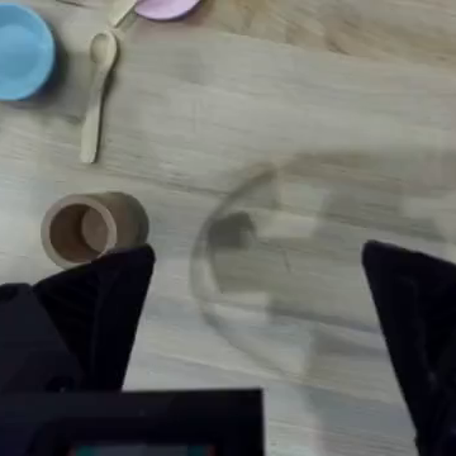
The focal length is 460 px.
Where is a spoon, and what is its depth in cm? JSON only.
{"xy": [103, 43], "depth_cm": 38.5}
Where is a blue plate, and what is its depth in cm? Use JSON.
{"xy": [8, 43], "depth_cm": 38.4}
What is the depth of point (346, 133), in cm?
38.4
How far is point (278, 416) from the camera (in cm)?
40.6
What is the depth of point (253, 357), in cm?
40.3
